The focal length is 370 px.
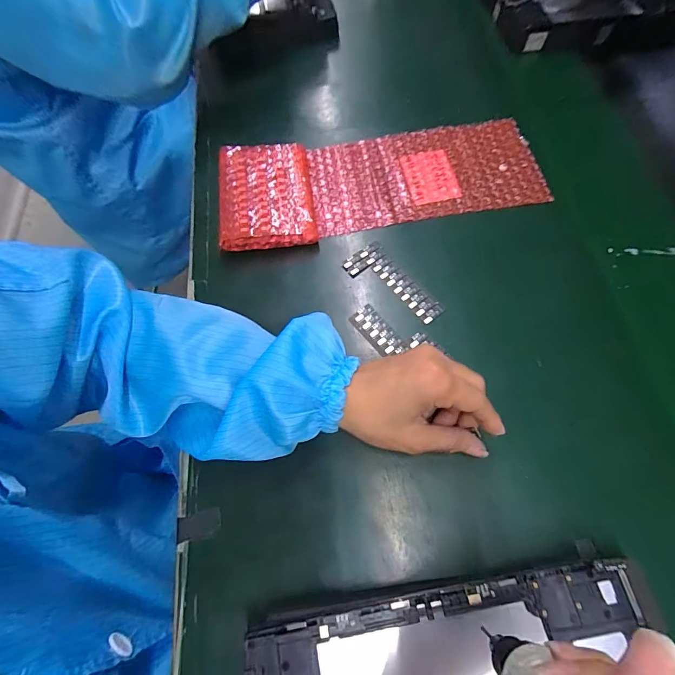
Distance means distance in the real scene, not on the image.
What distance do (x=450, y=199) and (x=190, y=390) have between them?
0.311m

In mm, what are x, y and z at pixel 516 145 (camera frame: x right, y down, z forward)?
(197, -212, 406)

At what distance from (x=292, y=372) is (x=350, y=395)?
0.142 ft

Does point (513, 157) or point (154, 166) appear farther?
point (154, 166)

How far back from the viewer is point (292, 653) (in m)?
0.225

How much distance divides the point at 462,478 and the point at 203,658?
22.0 cm

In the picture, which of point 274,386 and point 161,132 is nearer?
point 274,386

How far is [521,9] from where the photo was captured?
1.688 ft

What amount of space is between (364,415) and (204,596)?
0.173 metres

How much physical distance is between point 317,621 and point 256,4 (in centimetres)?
62.9

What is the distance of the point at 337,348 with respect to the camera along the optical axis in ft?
0.912

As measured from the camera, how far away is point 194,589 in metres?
0.262

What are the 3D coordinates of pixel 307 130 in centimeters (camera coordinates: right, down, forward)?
(-3.8, -26.3, 46.7)

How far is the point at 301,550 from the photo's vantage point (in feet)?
0.885

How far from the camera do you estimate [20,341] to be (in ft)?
0.730

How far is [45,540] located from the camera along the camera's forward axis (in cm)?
22.6

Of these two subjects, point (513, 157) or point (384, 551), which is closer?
point (384, 551)

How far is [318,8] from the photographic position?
489 millimetres

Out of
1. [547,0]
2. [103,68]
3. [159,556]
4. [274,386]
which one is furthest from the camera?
[547,0]

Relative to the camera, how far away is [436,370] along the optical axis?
23.7 centimetres

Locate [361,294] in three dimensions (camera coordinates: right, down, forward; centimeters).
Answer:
(2.3, -4.0, 34.6)

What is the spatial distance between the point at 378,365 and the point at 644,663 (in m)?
0.183

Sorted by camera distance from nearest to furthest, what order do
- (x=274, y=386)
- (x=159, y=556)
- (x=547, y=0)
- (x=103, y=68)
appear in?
(x=274, y=386) → (x=159, y=556) → (x=103, y=68) → (x=547, y=0)
